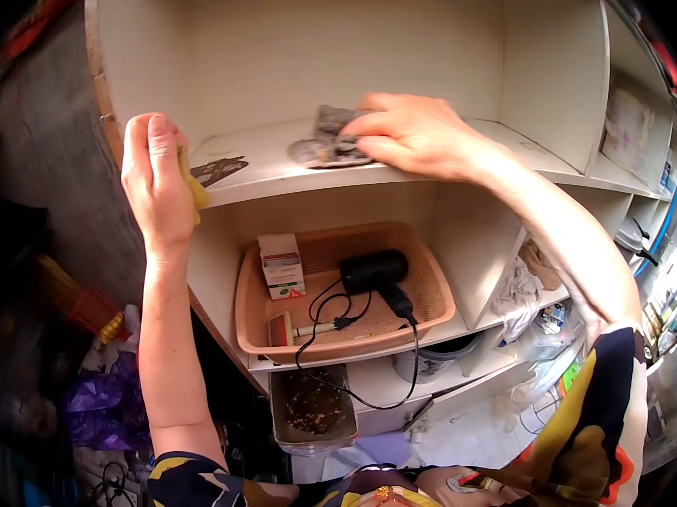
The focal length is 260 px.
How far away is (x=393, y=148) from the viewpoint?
0.21 m

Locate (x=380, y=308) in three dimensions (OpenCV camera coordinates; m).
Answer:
(0.090, 0.116, 0.549)

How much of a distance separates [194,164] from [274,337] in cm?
34.7

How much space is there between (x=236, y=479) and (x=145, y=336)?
0.591 feet

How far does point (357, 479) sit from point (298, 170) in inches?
12.89

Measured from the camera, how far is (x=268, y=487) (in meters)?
0.22

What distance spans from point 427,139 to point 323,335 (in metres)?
0.41

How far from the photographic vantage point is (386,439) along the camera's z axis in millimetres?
1097

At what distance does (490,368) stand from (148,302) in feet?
3.18

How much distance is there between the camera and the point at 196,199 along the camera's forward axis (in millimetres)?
199

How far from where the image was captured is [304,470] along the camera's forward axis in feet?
3.40

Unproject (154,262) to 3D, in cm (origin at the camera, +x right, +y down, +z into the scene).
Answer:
(-15.3, 0.6, 18.1)

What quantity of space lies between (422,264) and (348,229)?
176 millimetres

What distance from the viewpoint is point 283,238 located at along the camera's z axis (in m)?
0.52

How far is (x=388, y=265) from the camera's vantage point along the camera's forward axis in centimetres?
56.7

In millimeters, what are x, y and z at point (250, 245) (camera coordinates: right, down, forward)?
(-182, -17, 524)

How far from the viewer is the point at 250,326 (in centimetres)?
43.5

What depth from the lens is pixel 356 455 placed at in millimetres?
1058
